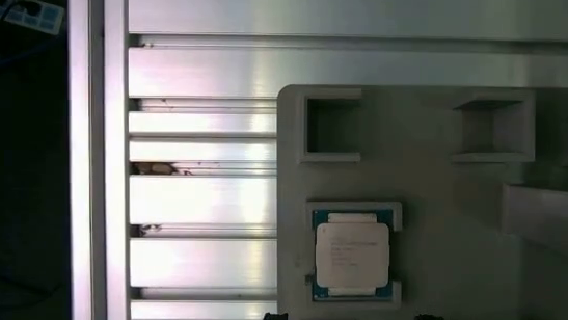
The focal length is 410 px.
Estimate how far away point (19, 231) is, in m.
1.051
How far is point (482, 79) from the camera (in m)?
0.258
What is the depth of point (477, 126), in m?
0.253
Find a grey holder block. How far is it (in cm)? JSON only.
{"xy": [497, 118], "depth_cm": 24.5}
